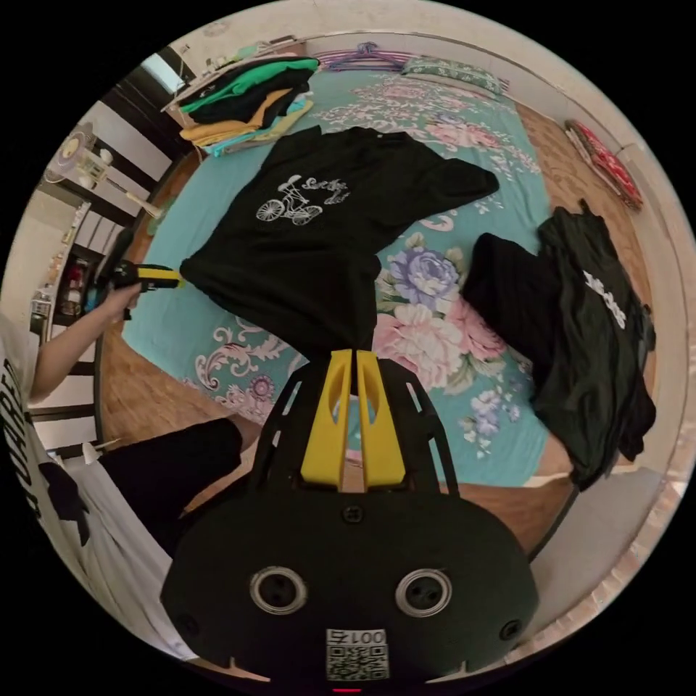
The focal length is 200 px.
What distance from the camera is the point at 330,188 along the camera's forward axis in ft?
1.342

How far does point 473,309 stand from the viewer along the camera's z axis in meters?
0.382

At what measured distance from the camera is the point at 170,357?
1.473ft

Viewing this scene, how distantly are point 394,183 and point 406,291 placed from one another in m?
0.295

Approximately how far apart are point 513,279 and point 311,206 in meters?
0.479

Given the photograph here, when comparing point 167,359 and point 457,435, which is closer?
point 457,435

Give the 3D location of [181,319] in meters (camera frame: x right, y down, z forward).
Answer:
(-0.476, -0.095, 0.455)

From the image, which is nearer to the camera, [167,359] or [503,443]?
[503,443]

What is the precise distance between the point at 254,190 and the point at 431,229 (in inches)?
19.37

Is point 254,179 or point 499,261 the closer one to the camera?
point 499,261

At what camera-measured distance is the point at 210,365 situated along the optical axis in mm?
425

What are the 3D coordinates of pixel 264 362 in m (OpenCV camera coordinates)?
(-0.183, 0.020, 0.412)

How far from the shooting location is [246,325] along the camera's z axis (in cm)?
39.9

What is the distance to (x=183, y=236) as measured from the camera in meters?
0.501

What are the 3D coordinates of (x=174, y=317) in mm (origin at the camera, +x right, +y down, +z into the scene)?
(-516, -103, 461)

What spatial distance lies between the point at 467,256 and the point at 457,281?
3.08 inches

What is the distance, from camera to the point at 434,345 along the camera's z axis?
38.4 cm

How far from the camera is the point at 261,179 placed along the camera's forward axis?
42.8 cm

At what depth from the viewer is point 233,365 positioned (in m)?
0.418

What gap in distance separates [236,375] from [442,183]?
0.699m

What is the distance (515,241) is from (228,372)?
796 mm
